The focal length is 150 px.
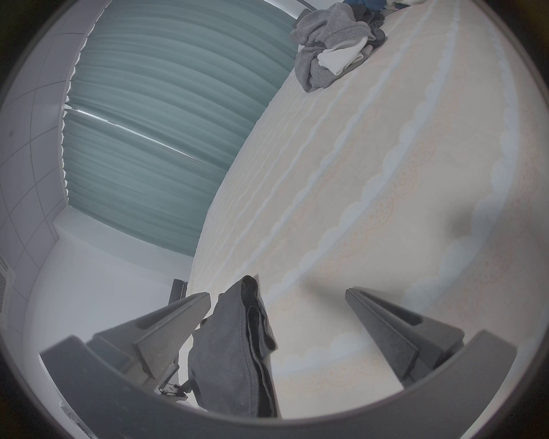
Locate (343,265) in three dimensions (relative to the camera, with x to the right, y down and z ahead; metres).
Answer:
(0.051, 0.034, 0.101)

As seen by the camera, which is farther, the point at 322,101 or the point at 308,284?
the point at 322,101

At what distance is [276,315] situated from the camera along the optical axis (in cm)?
13.7

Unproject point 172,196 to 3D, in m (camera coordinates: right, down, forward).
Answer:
(-1.242, -0.282, 1.583)

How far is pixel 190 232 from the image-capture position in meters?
1.97

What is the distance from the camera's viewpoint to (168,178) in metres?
1.44

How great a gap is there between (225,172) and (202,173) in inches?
10.24

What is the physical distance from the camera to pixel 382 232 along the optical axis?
85mm

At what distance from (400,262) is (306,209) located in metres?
0.11

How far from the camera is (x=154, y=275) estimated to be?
1750 mm

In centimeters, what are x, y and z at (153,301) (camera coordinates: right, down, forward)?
(-181.3, 123.0, 166.9)

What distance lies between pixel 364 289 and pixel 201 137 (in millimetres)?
1644

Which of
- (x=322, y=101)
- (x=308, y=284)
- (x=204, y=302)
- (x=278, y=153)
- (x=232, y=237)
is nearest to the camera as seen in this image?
(x=204, y=302)

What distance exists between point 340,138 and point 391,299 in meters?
0.16

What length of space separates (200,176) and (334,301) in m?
1.74

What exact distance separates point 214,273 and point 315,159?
0.38 meters

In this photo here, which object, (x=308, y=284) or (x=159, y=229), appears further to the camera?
(x=159, y=229)

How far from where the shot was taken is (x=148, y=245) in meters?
1.89

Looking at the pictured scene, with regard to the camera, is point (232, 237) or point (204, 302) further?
point (232, 237)

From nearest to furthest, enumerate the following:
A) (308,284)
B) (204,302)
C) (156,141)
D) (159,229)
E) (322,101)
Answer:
(204,302) → (308,284) → (322,101) → (156,141) → (159,229)

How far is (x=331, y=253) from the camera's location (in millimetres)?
114

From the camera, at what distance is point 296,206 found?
0.18 meters

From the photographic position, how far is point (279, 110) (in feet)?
1.63
